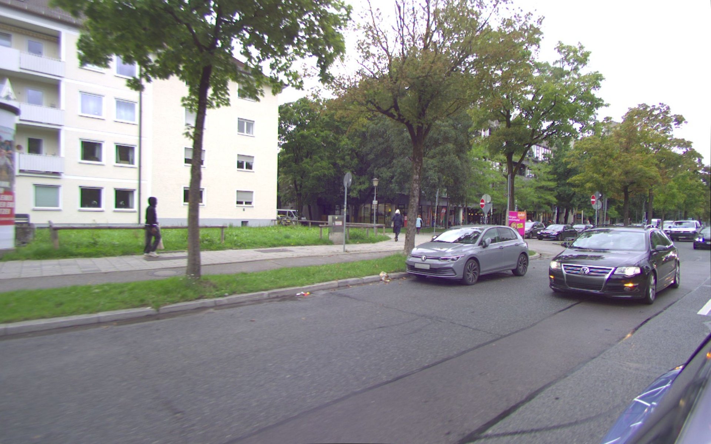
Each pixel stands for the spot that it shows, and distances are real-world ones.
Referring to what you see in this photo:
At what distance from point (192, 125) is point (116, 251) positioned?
6294mm

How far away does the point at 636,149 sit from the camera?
28.2 metres

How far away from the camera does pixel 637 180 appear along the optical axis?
27.3 m

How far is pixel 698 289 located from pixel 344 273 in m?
8.00

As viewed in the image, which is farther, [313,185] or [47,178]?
[313,185]

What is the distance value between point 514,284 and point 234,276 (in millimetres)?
6643

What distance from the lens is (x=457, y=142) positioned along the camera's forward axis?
3257 centimetres

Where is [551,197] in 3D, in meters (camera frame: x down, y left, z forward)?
(-2.86, -28.68, 52.40)

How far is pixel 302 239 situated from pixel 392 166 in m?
19.9

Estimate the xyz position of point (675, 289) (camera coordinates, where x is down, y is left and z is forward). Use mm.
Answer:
(1555, -7268, 8219)

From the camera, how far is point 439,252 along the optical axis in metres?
9.06

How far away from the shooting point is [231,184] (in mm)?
30181

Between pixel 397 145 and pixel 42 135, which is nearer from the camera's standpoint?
pixel 42 135

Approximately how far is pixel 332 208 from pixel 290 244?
143ft

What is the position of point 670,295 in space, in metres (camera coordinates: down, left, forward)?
(1.54, -6.55, 7.53)

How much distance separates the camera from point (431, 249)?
9313 mm

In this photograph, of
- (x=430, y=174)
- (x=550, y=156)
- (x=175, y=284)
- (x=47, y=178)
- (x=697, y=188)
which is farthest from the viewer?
(x=550, y=156)

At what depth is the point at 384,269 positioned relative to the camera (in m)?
10.2

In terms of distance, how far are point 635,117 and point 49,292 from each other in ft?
116

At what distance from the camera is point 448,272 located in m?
8.79

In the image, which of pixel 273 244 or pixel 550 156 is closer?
pixel 273 244

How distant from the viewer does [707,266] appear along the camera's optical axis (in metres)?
12.8

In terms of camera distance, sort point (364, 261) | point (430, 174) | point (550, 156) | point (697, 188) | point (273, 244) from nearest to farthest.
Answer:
point (364, 261), point (273, 244), point (430, 174), point (697, 188), point (550, 156)
